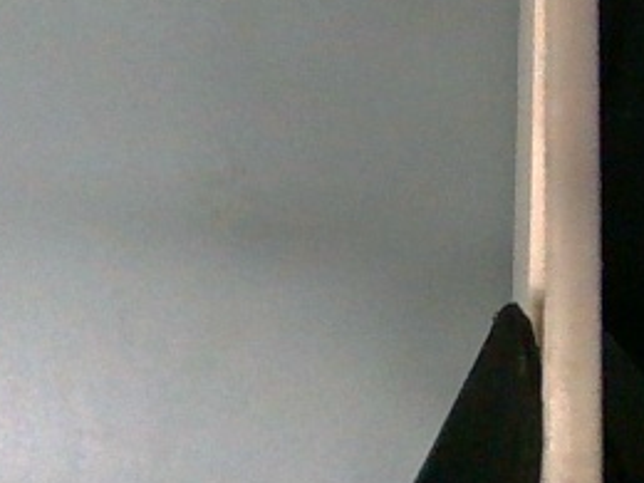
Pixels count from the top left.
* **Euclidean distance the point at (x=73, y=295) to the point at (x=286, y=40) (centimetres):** 10
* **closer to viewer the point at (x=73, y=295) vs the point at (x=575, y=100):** point at (x=575, y=100)
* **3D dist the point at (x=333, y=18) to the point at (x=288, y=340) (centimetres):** 9
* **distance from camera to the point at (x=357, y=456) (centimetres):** 28
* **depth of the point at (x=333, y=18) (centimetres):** 29
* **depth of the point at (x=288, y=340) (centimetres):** 29
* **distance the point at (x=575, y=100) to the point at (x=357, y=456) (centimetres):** 22
